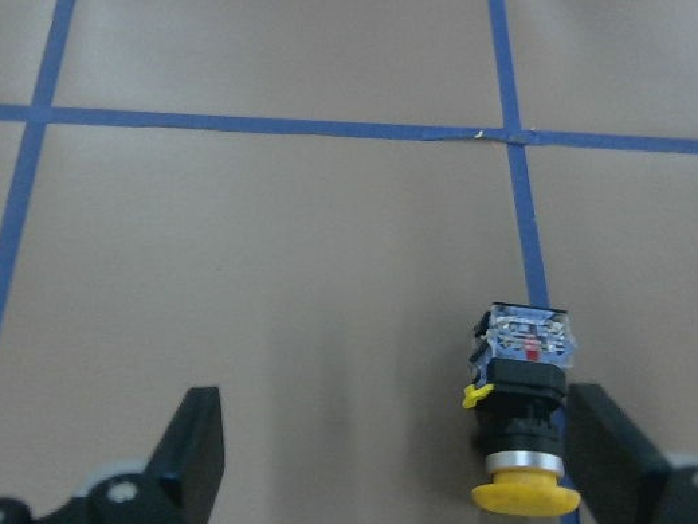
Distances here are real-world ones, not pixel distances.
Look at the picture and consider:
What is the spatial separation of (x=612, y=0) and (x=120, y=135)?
30.8cm

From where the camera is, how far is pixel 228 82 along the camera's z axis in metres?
0.33

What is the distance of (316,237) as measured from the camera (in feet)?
0.97

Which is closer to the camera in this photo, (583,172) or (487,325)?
(487,325)

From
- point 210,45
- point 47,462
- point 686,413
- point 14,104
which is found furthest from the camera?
point 210,45

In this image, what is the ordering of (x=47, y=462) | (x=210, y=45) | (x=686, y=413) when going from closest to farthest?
(x=47, y=462) → (x=686, y=413) → (x=210, y=45)

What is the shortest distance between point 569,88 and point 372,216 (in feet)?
0.48

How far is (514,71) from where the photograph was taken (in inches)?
14.02

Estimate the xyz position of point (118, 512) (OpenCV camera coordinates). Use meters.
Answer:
(-0.036, 0.039, 0.097)

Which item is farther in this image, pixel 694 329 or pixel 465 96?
pixel 465 96

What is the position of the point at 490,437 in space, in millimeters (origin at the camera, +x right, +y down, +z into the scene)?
(55, 68, 243)

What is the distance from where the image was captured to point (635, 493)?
0.365ft

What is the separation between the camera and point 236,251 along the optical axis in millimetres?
288

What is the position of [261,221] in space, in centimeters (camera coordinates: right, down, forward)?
(-4.2, -1.9, 29.7)

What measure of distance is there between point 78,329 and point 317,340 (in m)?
0.10

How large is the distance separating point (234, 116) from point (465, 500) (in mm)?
211

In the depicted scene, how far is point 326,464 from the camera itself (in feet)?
0.83

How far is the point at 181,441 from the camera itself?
12.2 centimetres

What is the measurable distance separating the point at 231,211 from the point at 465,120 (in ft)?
0.44

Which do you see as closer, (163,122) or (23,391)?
(23,391)

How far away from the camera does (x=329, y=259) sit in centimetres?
29.2

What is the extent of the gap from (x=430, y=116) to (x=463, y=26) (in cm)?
7.2

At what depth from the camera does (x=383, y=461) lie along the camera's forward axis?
0.26m
